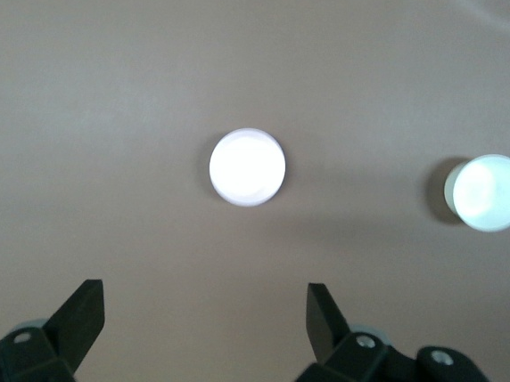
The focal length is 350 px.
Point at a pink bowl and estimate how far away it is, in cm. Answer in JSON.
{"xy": [247, 167], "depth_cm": 57.9}
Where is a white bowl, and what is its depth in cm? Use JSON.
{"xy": [481, 194], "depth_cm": 57.3}
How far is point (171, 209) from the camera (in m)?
0.601
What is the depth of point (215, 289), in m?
0.609
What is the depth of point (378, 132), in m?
0.583
